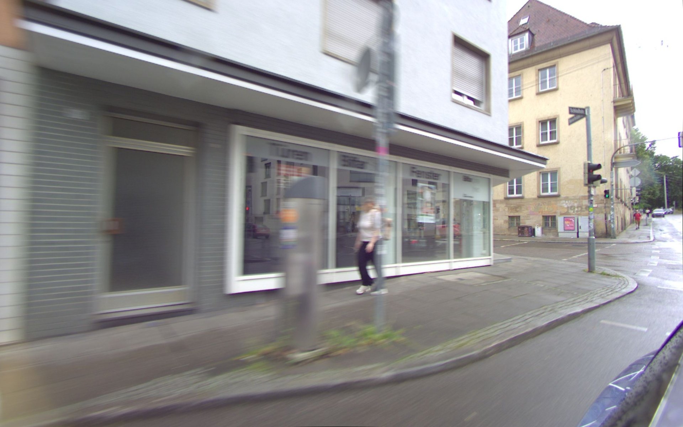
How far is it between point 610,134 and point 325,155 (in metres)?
25.4

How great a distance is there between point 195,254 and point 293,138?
2.33 m

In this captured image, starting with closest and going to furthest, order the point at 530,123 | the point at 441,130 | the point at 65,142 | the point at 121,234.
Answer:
the point at 65,142 < the point at 121,234 < the point at 441,130 < the point at 530,123

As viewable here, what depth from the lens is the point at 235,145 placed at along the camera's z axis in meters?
5.25

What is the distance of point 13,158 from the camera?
12.5ft

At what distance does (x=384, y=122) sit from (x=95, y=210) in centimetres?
363

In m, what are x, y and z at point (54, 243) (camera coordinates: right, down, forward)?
(-3.19, 0.37, 3.99)

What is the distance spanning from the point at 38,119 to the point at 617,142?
30962 mm

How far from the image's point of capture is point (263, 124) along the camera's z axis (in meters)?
5.59

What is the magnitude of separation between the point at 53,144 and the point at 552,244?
2101 centimetres

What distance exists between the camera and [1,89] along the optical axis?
375 centimetres

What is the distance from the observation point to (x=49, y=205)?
3990 millimetres

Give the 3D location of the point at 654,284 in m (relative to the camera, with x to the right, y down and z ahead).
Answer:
(6.89, 1.57, 7.67)

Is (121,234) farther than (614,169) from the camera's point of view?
No

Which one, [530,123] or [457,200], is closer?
[457,200]

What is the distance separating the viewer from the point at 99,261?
4.49m

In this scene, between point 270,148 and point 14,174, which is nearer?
point 14,174

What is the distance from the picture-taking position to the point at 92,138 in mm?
4237

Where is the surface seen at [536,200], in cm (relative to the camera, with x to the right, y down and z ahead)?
(1504, -65, 2660)

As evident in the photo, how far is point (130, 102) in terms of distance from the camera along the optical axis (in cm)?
448

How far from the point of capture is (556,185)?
85.0ft

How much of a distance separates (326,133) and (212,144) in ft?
6.66

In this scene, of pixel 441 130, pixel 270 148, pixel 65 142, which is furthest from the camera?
pixel 441 130
